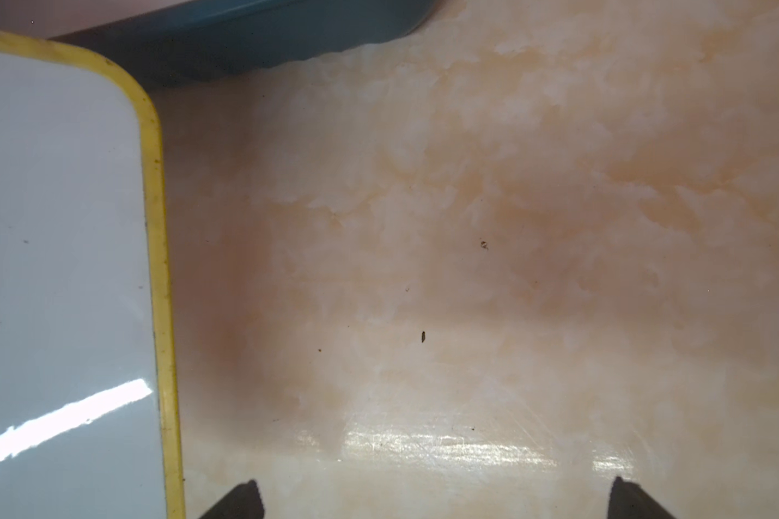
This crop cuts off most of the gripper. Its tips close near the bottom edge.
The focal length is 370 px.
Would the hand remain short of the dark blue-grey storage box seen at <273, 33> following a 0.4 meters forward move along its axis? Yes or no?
no
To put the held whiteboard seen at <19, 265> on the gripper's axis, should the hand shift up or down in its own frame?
up
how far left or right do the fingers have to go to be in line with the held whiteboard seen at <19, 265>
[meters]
0.128 meters to the left
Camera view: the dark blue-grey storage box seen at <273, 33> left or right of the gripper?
left
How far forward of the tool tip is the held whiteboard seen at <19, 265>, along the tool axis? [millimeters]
42 millimeters
